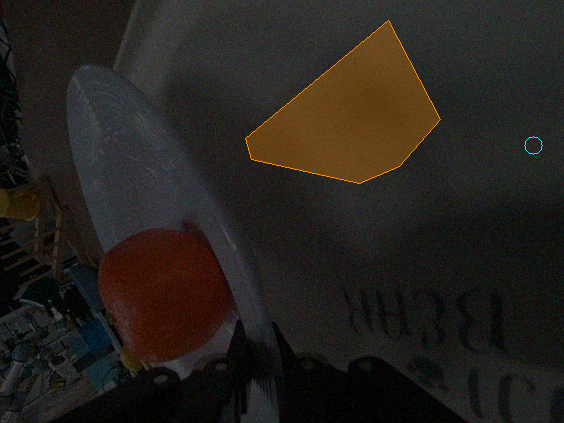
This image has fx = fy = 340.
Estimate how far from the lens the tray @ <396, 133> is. Looks like 121 mm.
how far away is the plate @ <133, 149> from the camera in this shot The camera is 185 mm from the plate @ <133, 149>.
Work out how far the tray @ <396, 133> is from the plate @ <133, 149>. I get 138 mm.
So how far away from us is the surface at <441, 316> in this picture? About 142 mm from the camera.
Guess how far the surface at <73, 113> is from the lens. It's about 181 mm away.
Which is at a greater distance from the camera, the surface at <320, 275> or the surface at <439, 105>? The surface at <320, 275>, by depth.
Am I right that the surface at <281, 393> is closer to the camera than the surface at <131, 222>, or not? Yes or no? Yes.
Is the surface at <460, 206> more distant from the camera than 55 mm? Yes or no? Yes.
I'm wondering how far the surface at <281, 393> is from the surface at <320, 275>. 99 mm or so.
